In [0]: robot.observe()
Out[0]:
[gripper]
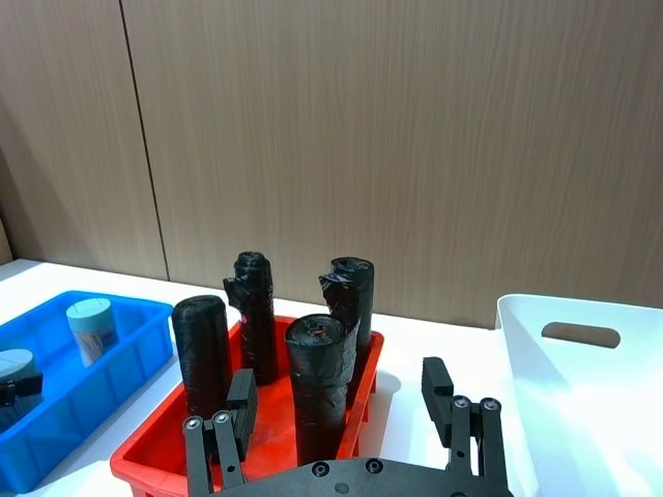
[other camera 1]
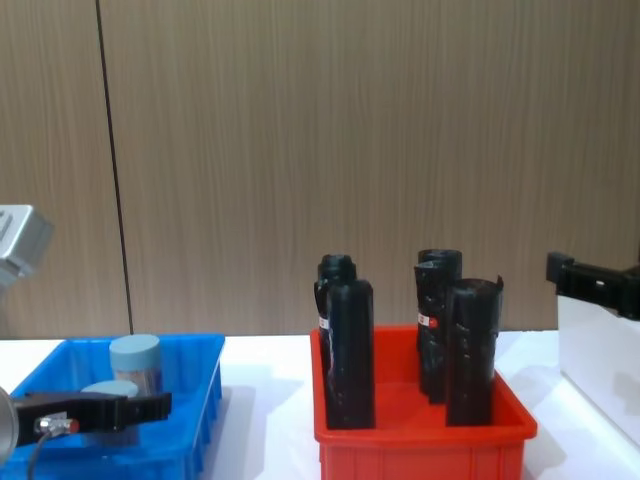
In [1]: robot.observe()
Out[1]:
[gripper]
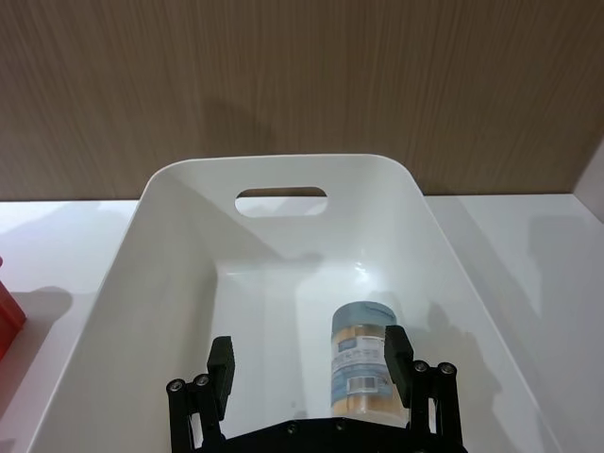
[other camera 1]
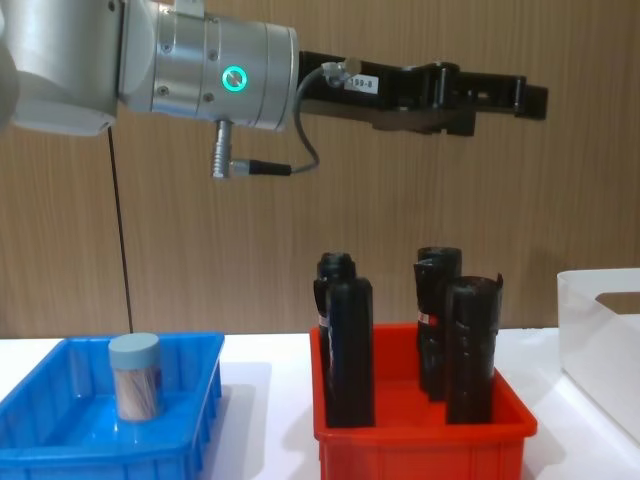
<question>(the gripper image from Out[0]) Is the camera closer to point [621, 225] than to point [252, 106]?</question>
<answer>Yes</answer>
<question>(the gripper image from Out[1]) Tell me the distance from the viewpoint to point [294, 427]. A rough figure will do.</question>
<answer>11 cm</answer>
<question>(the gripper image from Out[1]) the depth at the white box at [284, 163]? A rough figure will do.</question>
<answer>30 cm</answer>
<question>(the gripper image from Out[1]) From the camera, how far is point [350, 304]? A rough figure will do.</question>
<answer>27 cm</answer>
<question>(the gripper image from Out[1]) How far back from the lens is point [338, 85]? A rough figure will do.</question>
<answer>37 cm</answer>
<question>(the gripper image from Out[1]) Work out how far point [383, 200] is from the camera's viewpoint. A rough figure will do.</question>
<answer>31 cm</answer>
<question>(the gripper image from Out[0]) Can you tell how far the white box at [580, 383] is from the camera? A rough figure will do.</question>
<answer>46 cm</answer>
